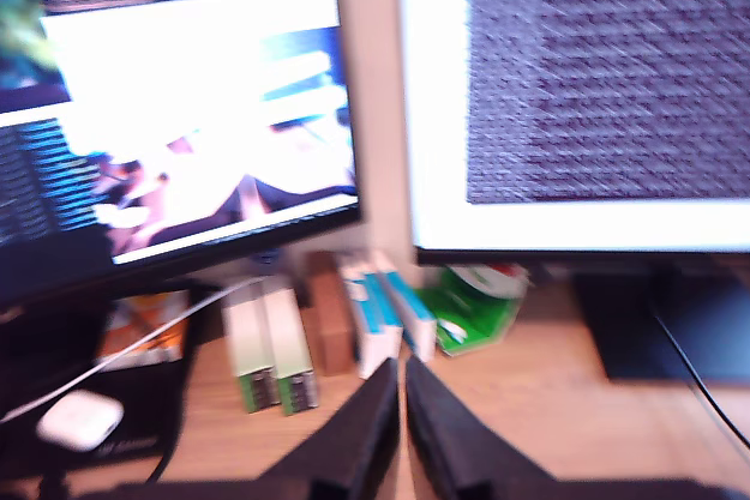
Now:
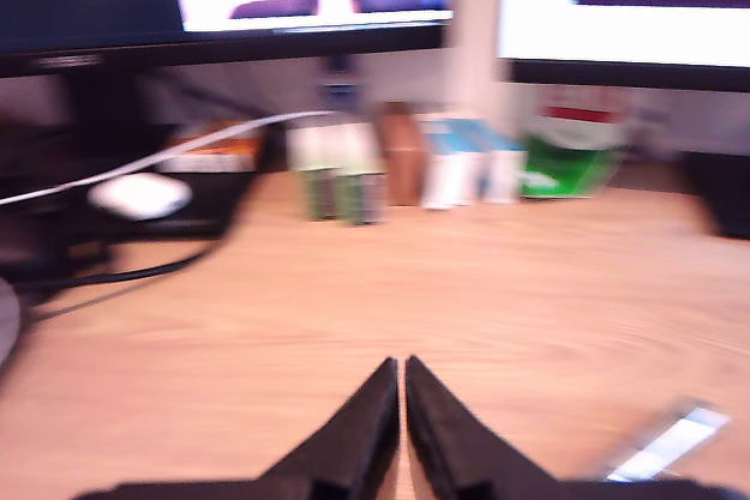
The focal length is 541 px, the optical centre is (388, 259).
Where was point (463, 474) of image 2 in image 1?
on the gripper
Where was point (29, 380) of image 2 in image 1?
out of view
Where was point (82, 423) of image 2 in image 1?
out of view
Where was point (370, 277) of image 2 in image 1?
hidden
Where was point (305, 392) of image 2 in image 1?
out of view
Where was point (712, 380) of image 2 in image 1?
out of view
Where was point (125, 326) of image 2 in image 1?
out of view
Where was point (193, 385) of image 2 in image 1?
out of view
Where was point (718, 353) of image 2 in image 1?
out of view
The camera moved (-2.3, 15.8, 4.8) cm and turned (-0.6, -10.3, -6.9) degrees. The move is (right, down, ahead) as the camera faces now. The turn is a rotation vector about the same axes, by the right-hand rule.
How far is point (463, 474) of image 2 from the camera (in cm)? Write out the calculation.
Same point in image 1: it moves with the camera, so can't triangulate
Depth by eye ≈ 7.9 cm
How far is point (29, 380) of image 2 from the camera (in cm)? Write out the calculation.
Same point in image 1: out of view, so can't triangulate
Depth by eye ≈ 30.9 cm
